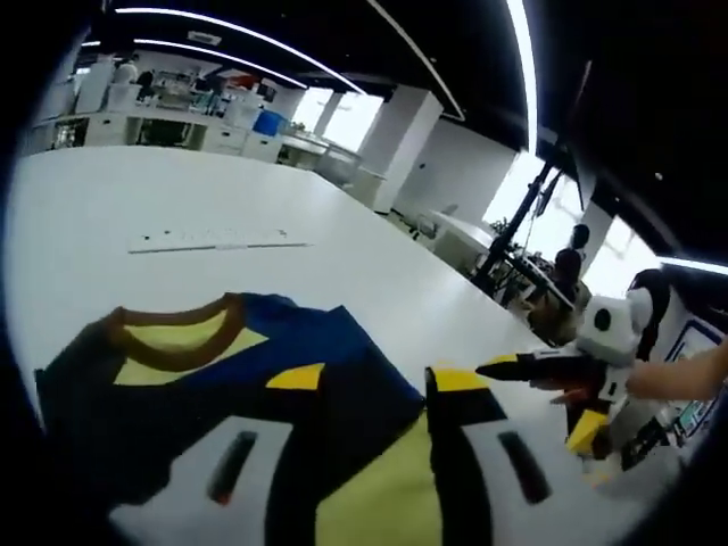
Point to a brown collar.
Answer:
(171, 330)

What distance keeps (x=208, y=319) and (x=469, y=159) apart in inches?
205.27

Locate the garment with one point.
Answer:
[330,387]

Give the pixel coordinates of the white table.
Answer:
[171,193]

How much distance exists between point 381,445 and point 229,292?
0.203m

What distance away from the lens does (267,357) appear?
17.8 cm

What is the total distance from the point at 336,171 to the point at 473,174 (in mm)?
3156

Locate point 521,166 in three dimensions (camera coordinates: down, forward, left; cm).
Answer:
(-199.3, 382.9, -292.7)

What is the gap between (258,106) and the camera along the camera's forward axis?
5.634ft

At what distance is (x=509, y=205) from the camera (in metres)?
4.083

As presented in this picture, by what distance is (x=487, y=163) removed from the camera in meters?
4.180

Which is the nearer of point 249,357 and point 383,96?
point 249,357

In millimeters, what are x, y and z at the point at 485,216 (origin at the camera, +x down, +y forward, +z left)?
(-996, 4362, -2202)

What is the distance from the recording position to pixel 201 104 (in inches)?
132.25

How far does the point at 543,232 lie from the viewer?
371.2 centimetres

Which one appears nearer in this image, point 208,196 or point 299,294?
point 299,294

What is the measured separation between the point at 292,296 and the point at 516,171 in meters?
5.047

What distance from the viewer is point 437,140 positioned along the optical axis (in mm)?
4645

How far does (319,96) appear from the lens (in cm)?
553.6

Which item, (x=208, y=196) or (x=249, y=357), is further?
(x=208, y=196)
